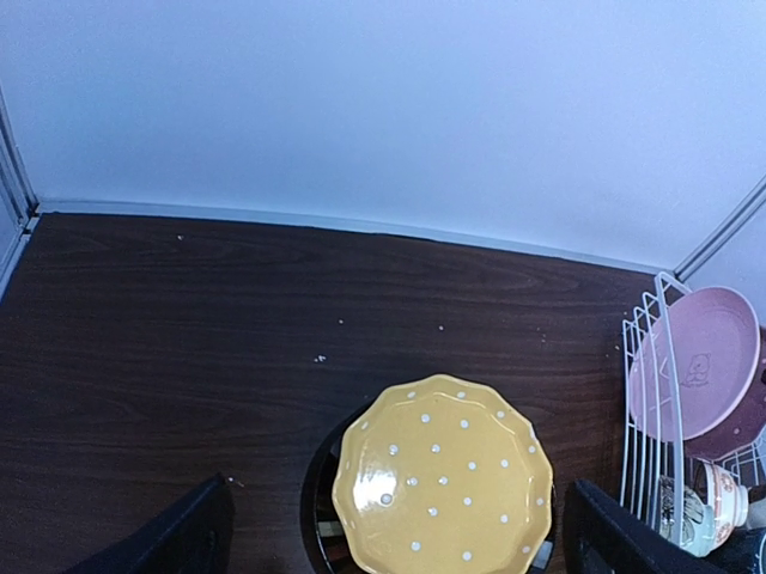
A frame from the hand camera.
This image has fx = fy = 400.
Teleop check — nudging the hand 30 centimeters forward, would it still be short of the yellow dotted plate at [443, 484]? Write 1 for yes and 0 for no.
0
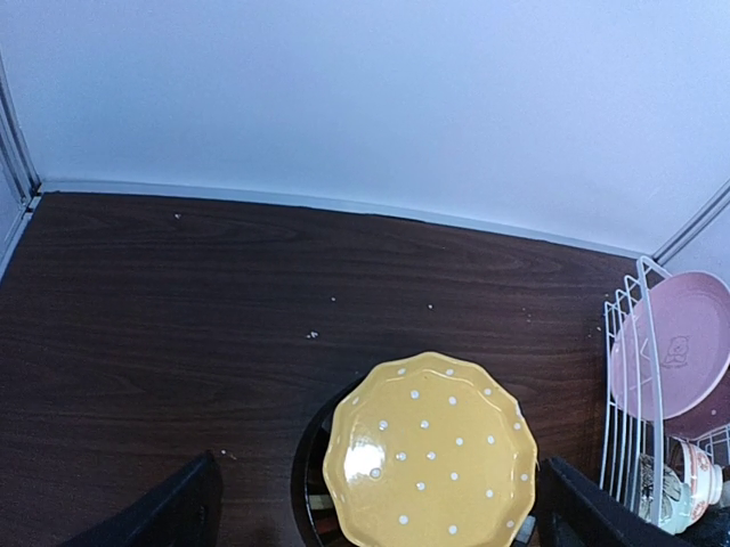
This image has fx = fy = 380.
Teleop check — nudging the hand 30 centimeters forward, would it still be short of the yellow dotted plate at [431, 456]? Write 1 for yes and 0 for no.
0
